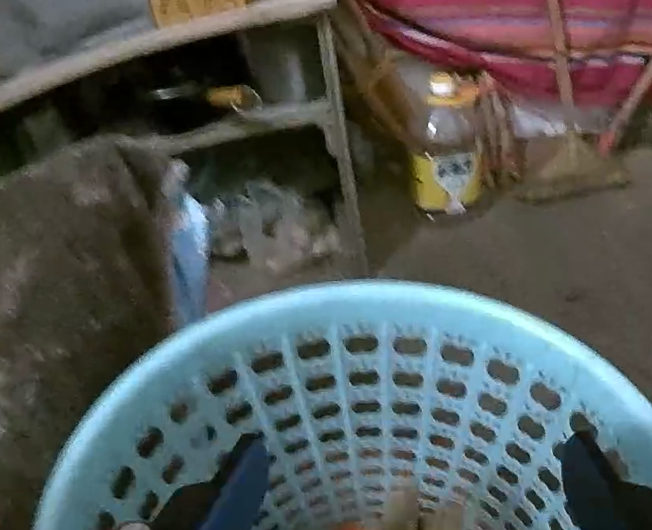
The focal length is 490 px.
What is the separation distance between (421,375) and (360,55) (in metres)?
0.88

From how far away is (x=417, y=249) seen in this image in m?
1.03

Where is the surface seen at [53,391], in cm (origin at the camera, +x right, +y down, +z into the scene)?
(-14.3, 6.0, 21.7)

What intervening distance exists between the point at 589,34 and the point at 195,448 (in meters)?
1.30

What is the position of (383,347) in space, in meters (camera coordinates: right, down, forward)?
(0.028, 0.040, 0.232)

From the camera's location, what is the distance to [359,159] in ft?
3.79

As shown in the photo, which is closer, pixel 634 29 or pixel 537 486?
pixel 537 486

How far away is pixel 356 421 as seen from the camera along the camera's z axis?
10.43 inches

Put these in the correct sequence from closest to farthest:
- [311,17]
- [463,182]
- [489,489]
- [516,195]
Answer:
[489,489] → [311,17] → [463,182] → [516,195]

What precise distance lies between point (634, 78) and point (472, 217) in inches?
26.23

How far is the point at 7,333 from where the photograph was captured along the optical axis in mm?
261

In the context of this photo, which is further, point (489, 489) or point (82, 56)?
point (82, 56)

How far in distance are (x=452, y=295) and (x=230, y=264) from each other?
0.86m

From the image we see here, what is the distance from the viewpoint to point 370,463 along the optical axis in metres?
0.28

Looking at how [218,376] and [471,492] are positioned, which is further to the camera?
[471,492]

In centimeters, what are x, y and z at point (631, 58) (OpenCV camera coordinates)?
(80.9, -60.0, 106.8)

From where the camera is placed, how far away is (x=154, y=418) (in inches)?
7.88

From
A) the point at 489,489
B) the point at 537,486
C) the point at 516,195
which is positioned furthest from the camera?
the point at 516,195

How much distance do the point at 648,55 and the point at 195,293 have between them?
132.3cm

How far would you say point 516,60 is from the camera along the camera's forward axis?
1.09 metres

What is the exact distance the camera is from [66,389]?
0.725 ft

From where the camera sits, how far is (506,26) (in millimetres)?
1045

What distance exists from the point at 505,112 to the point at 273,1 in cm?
69.1
